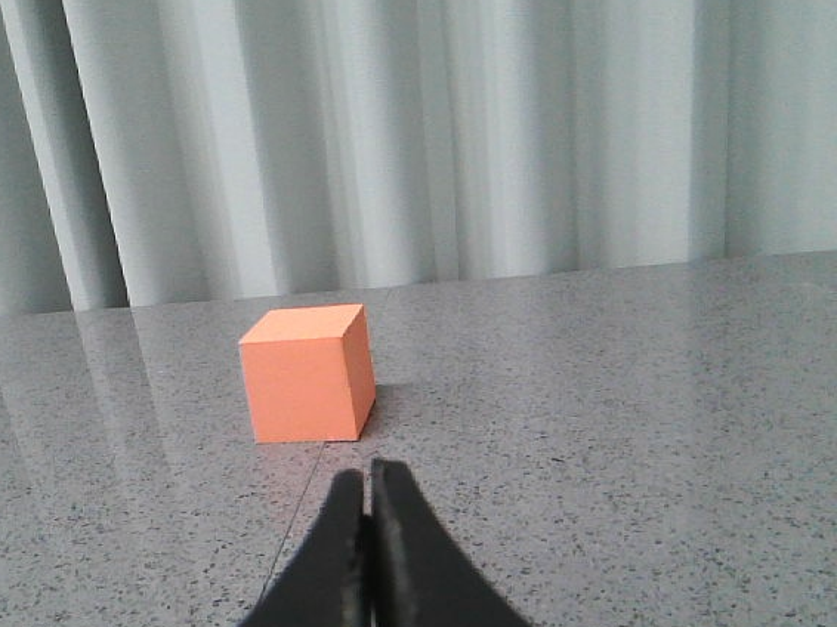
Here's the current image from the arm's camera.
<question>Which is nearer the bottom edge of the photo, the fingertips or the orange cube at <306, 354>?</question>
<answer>The fingertips.</answer>
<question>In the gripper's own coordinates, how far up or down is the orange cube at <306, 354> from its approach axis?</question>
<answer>0.09 m down.</answer>
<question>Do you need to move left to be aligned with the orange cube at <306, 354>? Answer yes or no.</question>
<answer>Yes</answer>
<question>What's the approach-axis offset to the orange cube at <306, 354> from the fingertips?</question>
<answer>Roughly 0.27 m.</answer>
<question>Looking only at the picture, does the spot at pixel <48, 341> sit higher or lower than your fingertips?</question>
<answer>Higher.</answer>
